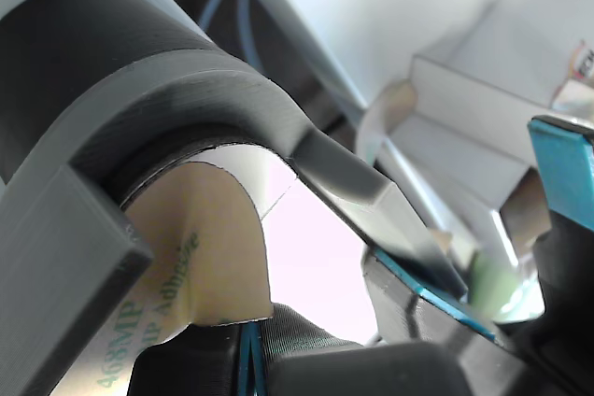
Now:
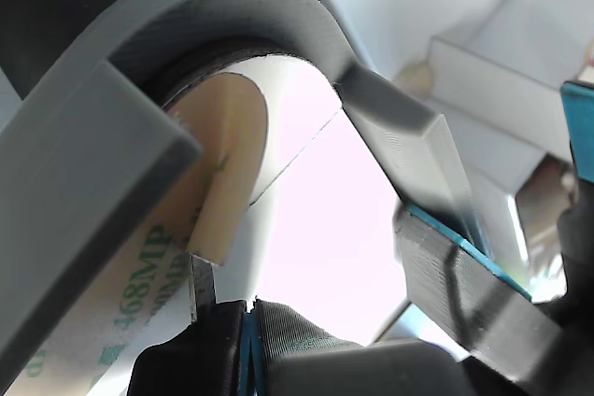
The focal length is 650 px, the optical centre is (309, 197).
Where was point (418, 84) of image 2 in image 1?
[402, 101]
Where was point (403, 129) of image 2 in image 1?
[356, 197]
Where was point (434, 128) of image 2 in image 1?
[386, 196]
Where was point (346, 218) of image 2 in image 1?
[312, 269]
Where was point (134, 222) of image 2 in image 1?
[99, 321]
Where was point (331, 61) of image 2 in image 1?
[285, 132]
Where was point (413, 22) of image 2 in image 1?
[393, 42]
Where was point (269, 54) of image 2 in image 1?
[218, 146]
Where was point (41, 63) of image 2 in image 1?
[14, 152]
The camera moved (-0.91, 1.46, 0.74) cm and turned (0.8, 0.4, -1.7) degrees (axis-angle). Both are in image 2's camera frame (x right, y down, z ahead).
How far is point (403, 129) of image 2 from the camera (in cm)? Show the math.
Same point in image 1: (356, 197)
Lens distortion: small
Without the rotation = (356, 197) rotated by (-0.8, -0.4, 1.7) degrees = (351, 207)
Shift in y = 207 − 129 = 78 px
Pixels from centre = 207 − 197 = 10 px
Depth = (focal length × move down − pixels from centre × move ahead) ÷ shift = (650 × 1.46 − 10 × 0.74) ÷ 78 = (949 − 7.4) ÷ 78 = 941.6 ÷ 78 = 12.1 cm
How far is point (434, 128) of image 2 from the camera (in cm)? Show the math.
Same point in image 1: (386, 196)
Lens distortion: small
Without the rotation = (386, 196) rotated by (-0.8, -0.4, 1.7) degrees = (381, 207)
Shift in y = 207 − 128 = 79 px
Pixels from centre = 207 − 197 = 10 px
Depth = (focal length × move down − pixels from centre × move ahead) ÷ shift = (650 × 1.46 − 10 × 0.74) ÷ 79 = (949 − 7.4) ÷ 79 = 941.6 ÷ 79 = 11.9 cm
